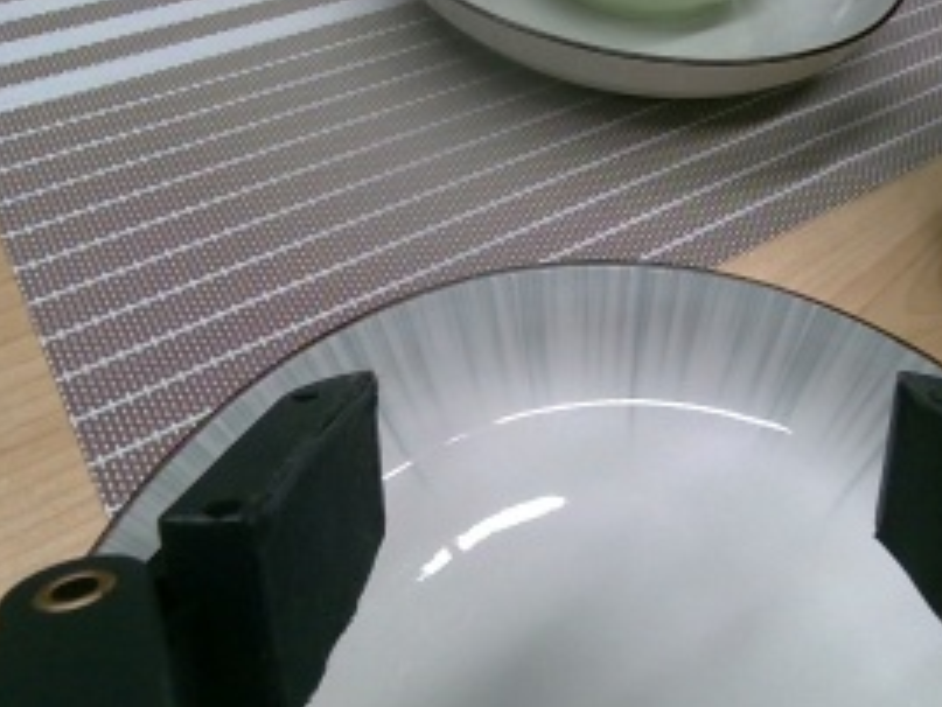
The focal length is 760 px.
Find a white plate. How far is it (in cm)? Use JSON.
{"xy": [786, 33], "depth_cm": 26.3}
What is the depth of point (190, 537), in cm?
6.5
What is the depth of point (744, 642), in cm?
15.0
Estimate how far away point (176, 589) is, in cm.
6.7
